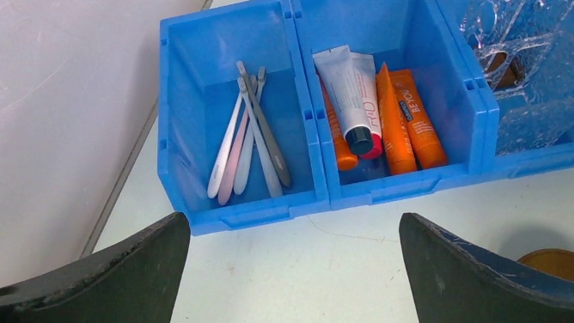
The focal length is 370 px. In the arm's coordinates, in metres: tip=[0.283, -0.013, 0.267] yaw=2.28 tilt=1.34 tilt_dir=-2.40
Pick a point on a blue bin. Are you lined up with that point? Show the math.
Blue bin: pixel (244, 31)
Where the gripper would land if lowered straight down: (323, 309)
Offset right in the image ≈ -0.082 m
Offset up in the image ≈ 0.313 m
Image right, in the arm's axes = (cos(yaw), sin(yaw)) = (cos(2.28), sin(2.28)) = (-0.651, 0.759)
Image up, in the arm's axes = (-sin(yaw), cos(yaw)) = (-0.759, -0.651)
Move = offset right × image right + offset up × image up = -0.082 × (-0.651, 0.759) + 0.313 × (-0.759, -0.651) = (-0.184, -0.266) m
New position = tip + move = (0.283, -0.013) + (-0.184, -0.266) = (0.099, -0.279) m
Distance to move = √((-0.184)² + (-0.266)²) = 0.323 m
Lined up (within 0.02 m)? 0.323 ≥ 0.02, so no
